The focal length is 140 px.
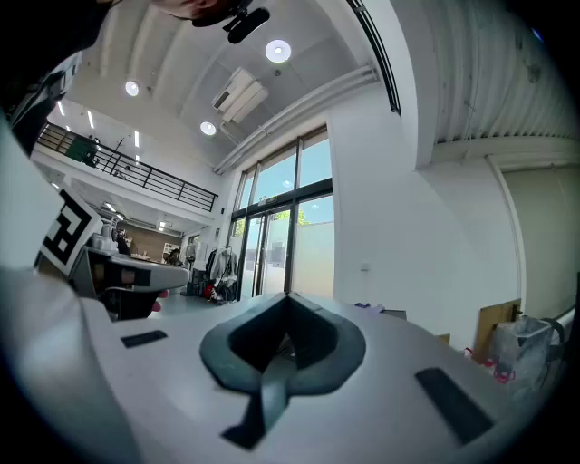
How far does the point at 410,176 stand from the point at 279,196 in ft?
8.131

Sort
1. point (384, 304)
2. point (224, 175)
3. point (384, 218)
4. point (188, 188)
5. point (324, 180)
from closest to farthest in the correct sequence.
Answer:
point (384, 304) < point (384, 218) < point (324, 180) < point (188, 188) < point (224, 175)

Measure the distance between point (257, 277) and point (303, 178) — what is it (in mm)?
2356

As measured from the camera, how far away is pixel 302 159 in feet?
10.070

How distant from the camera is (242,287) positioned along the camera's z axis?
311.4 cm

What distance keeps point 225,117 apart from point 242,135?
99.3 centimetres

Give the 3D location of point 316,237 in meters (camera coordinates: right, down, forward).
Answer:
(0.446, 0.186, 2.274)

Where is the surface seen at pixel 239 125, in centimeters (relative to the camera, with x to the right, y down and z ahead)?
(-168.6, -338.3, 379.8)

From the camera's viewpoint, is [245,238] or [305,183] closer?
[305,183]

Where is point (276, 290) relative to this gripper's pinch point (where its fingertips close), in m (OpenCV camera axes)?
(-0.251, 1.173, 2.378)

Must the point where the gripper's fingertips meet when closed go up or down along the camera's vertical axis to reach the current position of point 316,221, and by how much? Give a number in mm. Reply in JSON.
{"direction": "up", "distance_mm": 147}

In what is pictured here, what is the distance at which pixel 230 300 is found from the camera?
2.962 meters

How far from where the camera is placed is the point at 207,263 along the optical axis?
11.042 feet

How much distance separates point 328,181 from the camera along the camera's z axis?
234.8 centimetres

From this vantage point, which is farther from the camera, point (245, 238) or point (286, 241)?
point (245, 238)

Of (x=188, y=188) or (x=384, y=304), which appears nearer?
(x=384, y=304)

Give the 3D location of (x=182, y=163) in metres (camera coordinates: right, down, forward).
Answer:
(-3.782, -2.225, 3.820)

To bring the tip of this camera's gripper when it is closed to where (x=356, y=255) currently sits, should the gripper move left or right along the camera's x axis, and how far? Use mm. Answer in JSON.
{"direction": "right", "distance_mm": 799}

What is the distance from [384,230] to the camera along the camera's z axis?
1.389 m

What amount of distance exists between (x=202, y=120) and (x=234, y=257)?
470.0 cm

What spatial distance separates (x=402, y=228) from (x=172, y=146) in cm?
646.9

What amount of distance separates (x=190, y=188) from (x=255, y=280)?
389.9cm

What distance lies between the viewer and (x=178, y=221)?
4.989 meters

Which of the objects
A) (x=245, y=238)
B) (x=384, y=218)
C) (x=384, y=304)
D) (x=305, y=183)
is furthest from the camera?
(x=245, y=238)

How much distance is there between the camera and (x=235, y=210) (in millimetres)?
4397

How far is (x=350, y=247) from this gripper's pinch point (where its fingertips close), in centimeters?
167.8

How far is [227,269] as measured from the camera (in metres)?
3.076
